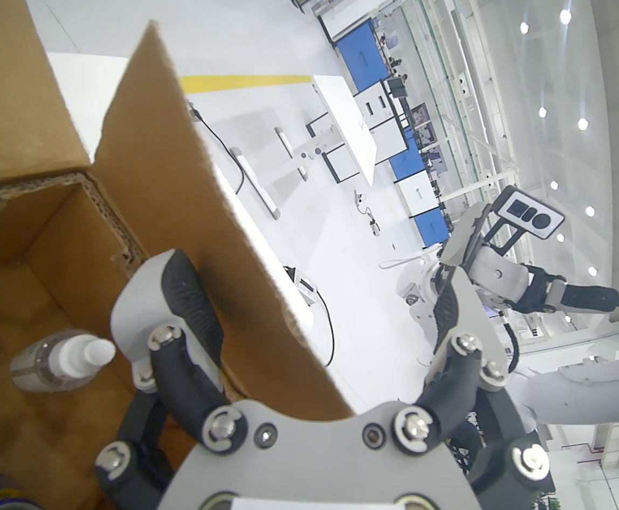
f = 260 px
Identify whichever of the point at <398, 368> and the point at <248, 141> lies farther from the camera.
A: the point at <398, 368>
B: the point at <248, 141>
A
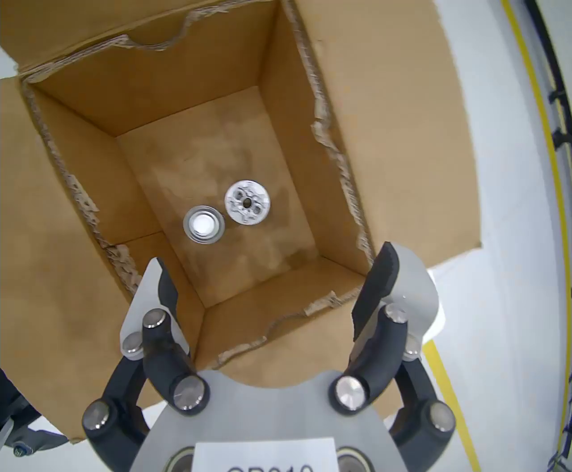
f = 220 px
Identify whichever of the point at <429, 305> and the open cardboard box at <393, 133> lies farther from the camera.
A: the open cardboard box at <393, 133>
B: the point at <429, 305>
A
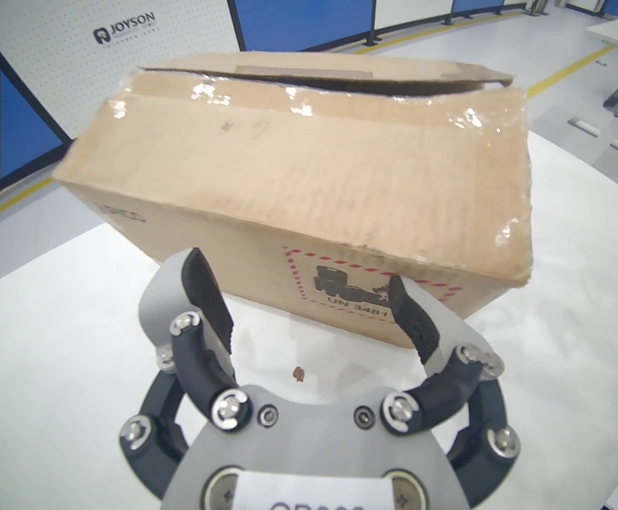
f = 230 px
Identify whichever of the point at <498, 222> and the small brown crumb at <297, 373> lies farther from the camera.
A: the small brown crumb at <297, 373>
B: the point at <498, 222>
A
